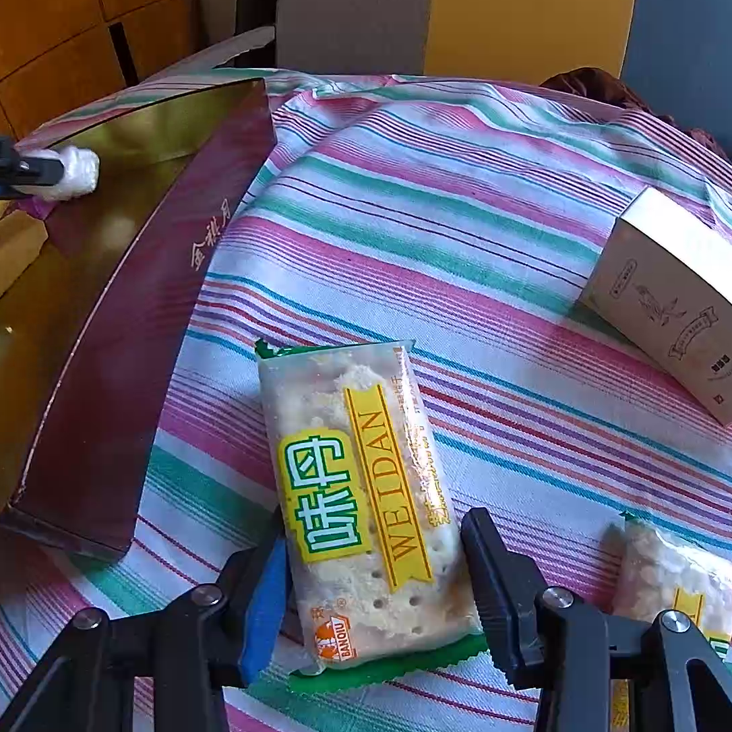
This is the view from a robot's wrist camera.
Question: How wide do my fingers need to spread to hold the cracker packet at [376, 558] (m)? Roughly is fine. Reply in plain English.
Answer: The estimated width of the cracker packet at [376, 558] is 0.04 m.

Question: How far does the cracker packet at [376, 558] lie from the point of view of this shot (m)? Roughly is fine. Reply in plain English.
Answer: The range from the camera to the cracker packet at [376, 558] is 0.10 m.

Question: I'd like the distance from the camera to the white box at [668, 281]. (in m) Roughly is fine. Reply in plain English.
Answer: In camera coordinates, the white box at [668, 281] has a depth of 0.13 m.

